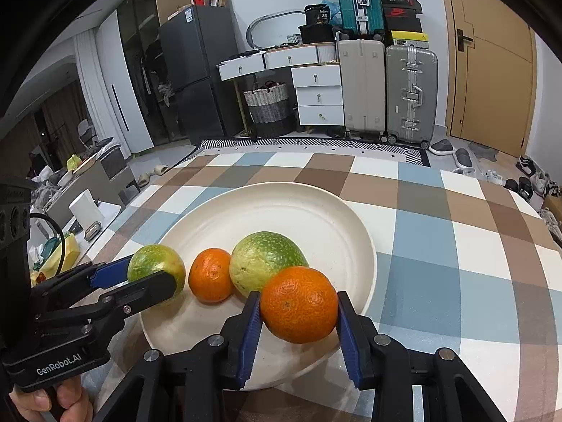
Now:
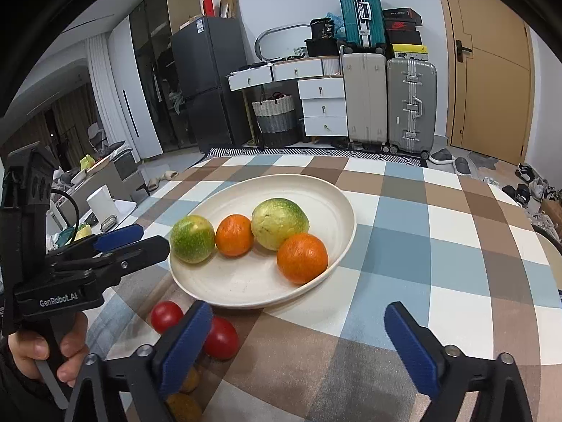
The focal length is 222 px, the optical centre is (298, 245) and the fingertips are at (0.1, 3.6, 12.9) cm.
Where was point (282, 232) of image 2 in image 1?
[269, 276]
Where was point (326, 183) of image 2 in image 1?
[329, 195]
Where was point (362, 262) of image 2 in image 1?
[381, 308]
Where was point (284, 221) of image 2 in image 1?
[272, 263]
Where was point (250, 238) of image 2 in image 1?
[231, 281]
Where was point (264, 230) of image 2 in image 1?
[247, 273]
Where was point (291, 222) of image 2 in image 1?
[281, 263]
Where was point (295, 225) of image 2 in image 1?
[286, 266]
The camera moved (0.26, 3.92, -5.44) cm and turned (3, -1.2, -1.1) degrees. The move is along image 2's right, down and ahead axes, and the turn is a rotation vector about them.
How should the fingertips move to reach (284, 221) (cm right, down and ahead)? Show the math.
In image 1: (272, 263)
Lens distortion: small
Without the rotation = (272, 263) rotated by (-3, 1.2, 1.1) degrees = (276, 274)
Parallax in y = 274 − 221 = 53 px
Pixels from centre = 274 − 245 = 29 px
Depth = (focal length × move down − pixels from centre × move ahead) ÷ parallax = (222 × 3.92 − 29 × (-5.44)) ÷ 53 = (870.24 − (-157.76)) ÷ 53 = 1028 ÷ 53 = 19.4 cm
Right of the camera = (x − centre x) × depth ÷ focal length = (284 − 298) × 19.4 ÷ 222 = -1.2 cm
Down from the camera = (y − centre y) × depth ÷ focal length = (221 − 245) × 19.4 ÷ 222 = -2.1 cm
From the fingertips = (right, down, depth) − fingertips = (-1.2, -2.1, 19.4) − (0.1, 3.6, 12.9) = (-1.3, -5.7, 6.5) cm
If I closed now, would that point be between the fingertips? no
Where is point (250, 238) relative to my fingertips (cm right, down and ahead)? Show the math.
In image 1: (231, 281)
Lens distortion: small
Without the rotation = (231, 281) rotated by (-3, 1.2, 1.1) degrees = (235, 292)
Parallax in y = 292 − 238 = 54 px
Pixels from centre = 292 − 245 = 47 px
Depth = (focal length × move down − pixels from centre × move ahead) ÷ parallax = (222 × 3.92 − 47 × (-5.44)) ÷ 54 = (870.24 − (-255.68)) ÷ 54 = 1125.92 ÷ 54 = 20.9 cm
Right of the camera = (x − centre x) × depth ÷ focal length = (250 − 298) × 20.9 ÷ 222 = -4.5 cm
Down from the camera = (y − centre y) × depth ÷ focal length = (238 − 245) × 20.9 ÷ 222 = -0.7 cm
From the fingertips = (right, down, depth) − fingertips = (-4.5, -0.7, 20.9) − (0.1, 3.6, 12.9) = (-4.6, -4.3, 8.0) cm
If I closed now, would that point be between the fingertips? no
